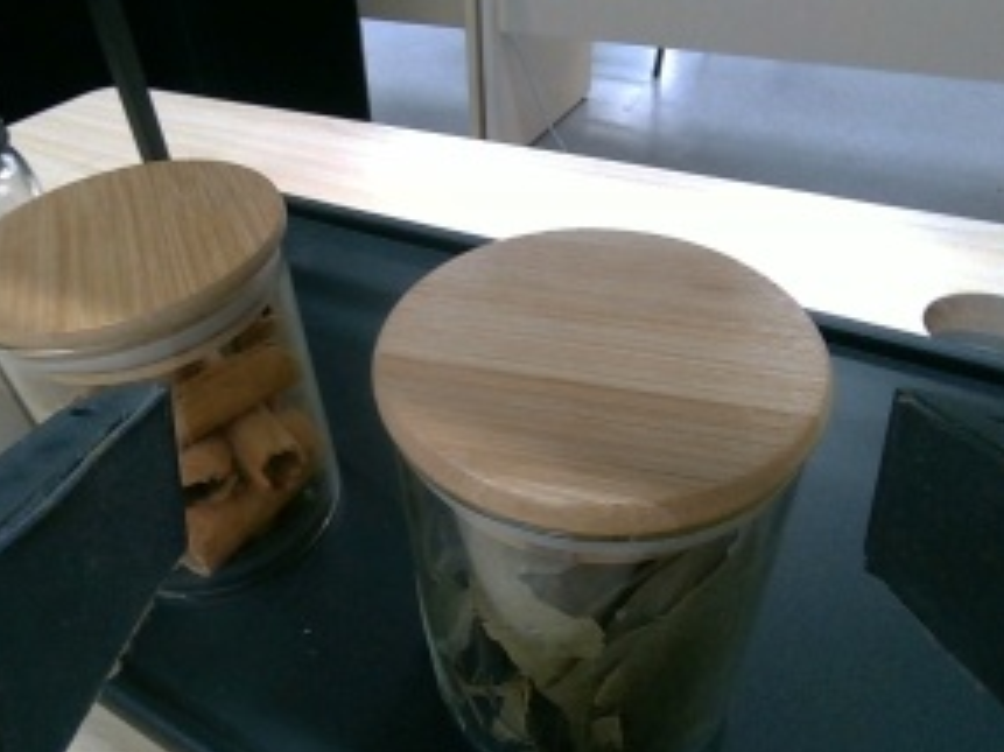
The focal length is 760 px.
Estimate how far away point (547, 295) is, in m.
0.12
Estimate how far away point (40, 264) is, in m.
0.14
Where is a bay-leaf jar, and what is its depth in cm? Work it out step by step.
Pixel: (603, 369)
Edges: (407, 503), (785, 503)
Apparent size = 785 - 407 = 378 px
Real size ≈ 5.1 cm
Depth = focal length × real size / apparent size = 760 × 5.1 / 378 = 10.3 cm
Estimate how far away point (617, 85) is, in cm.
234.3
